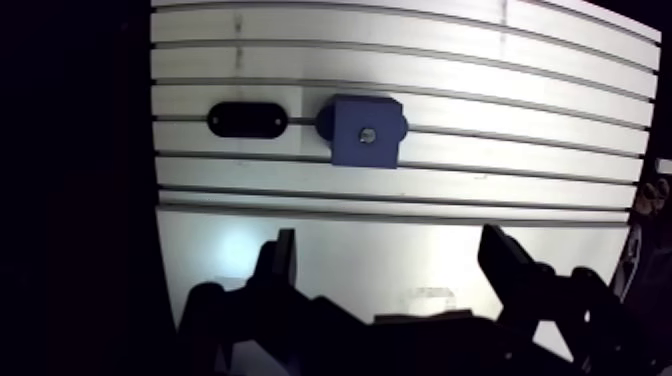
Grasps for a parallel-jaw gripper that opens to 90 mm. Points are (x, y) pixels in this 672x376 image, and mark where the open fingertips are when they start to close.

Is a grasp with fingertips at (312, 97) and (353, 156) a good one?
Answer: No

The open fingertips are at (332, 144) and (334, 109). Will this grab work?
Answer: No

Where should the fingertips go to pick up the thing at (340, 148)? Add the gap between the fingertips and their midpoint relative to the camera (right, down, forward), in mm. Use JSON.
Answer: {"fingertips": [[328, 162], [342, 91]], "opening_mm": 87, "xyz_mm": [16, -76, 448]}

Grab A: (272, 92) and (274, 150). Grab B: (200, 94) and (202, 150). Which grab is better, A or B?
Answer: A

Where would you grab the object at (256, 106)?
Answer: [[246, 148], [251, 92]]

